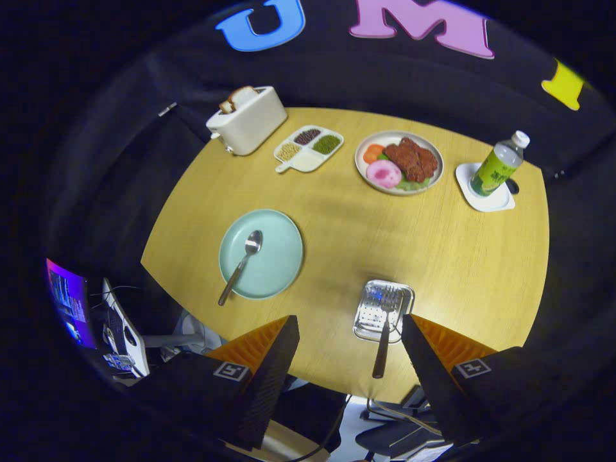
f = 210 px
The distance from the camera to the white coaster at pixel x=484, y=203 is 32.7 centimeters.
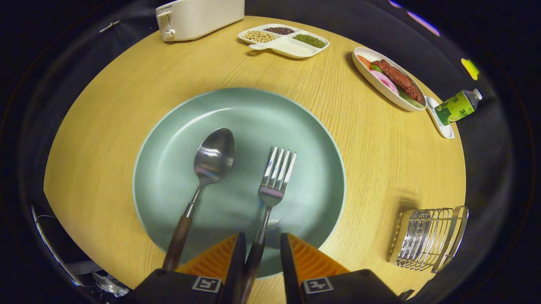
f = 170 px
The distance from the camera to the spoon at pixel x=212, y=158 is 15.2 centimeters.
